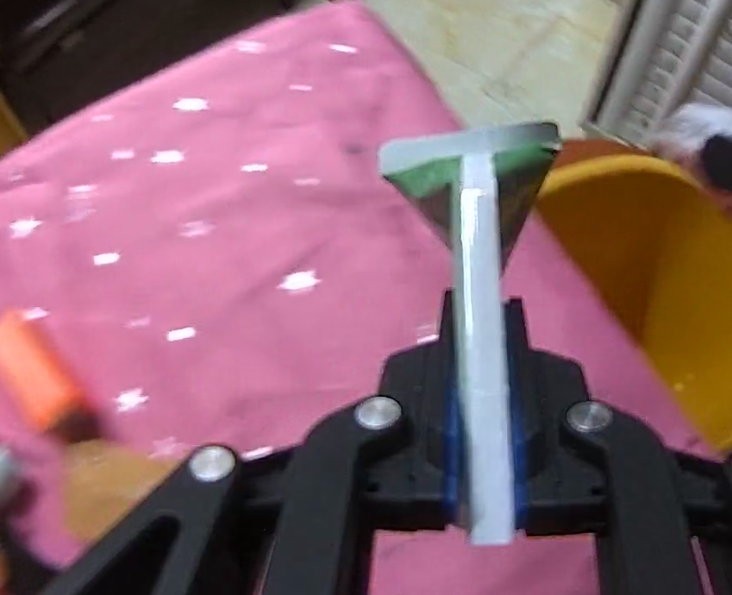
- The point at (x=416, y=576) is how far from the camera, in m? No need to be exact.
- I'd say 0.17m.
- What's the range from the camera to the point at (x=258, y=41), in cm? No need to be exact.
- 27cm, roughly.
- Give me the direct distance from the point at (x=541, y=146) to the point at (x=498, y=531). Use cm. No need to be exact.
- Somewhere around 8cm.
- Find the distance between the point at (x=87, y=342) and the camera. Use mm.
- Maybe 211mm.
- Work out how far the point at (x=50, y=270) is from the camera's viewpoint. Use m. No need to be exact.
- Depth: 0.23m.
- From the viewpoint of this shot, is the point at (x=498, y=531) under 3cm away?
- No.
